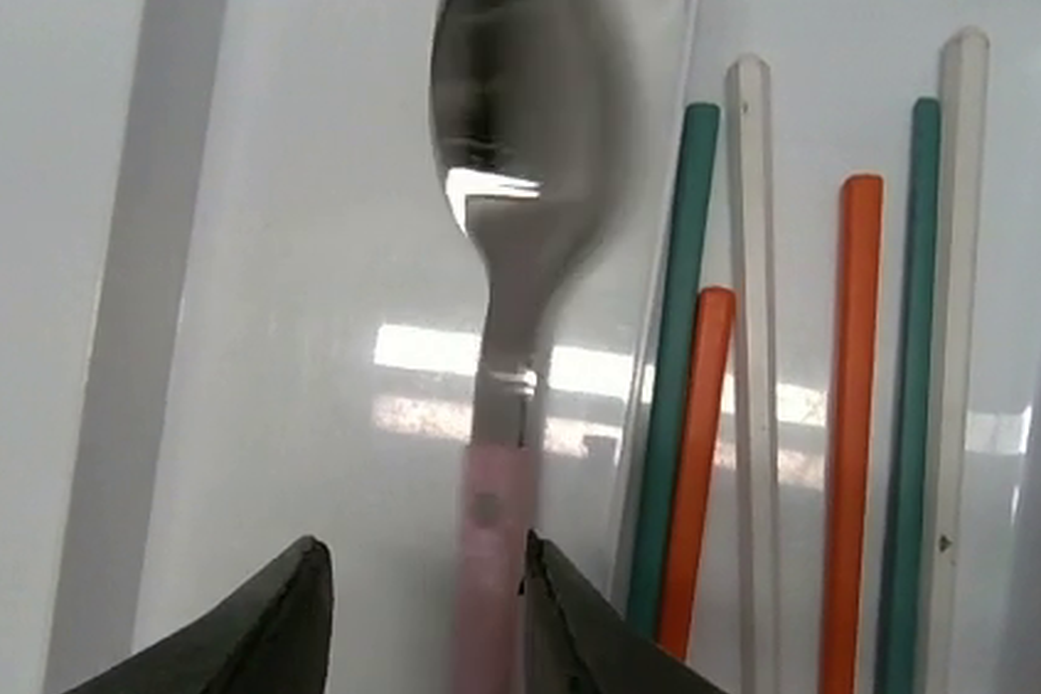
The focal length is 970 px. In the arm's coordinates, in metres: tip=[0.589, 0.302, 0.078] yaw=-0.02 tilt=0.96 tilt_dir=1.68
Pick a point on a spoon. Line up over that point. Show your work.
Spoon: at (522, 47)
Where the gripper would land: (472, 552)
Error right in the picture: about 0.012 m
Error up in the picture: about 0.091 m
Picture right, in the arm's axes = (cos(yaw), sin(yaw)) = (cos(-0.02), sin(-0.02)) = (1.000, -0.020)
Picture up, in the arm's axes = (-sin(yaw), cos(yaw)) = (0.020, 1.000)
Move = error right * picture right + error up * picture up = 0.012 * (1.000, -0.020) + 0.091 * (0.020, 1.000) = (0.014, 0.091) m
Goal = tip + move = (0.589, 0.302) + (0.014, 0.091) = (0.603, 0.393) m
Distance to move = sqrt(0.014^2 + 0.091^2) = 0.092 m
Lined up before moving (within 0.02 m)? 0.092 >= 0.02, so no
